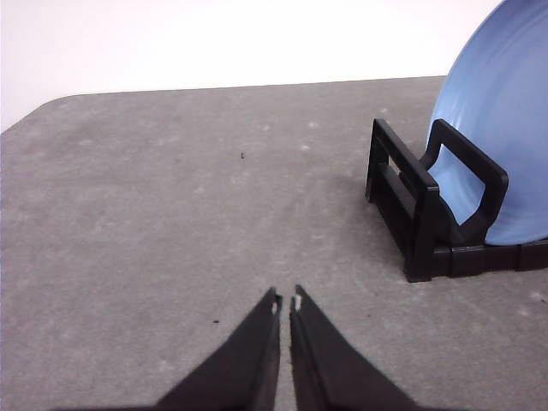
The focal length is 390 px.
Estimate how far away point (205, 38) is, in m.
0.651
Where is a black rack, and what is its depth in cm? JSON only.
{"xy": [437, 246], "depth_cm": 28.1}
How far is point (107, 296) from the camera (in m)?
0.279
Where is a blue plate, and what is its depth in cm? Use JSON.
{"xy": [493, 94], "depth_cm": 33.2}
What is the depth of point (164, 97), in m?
0.656
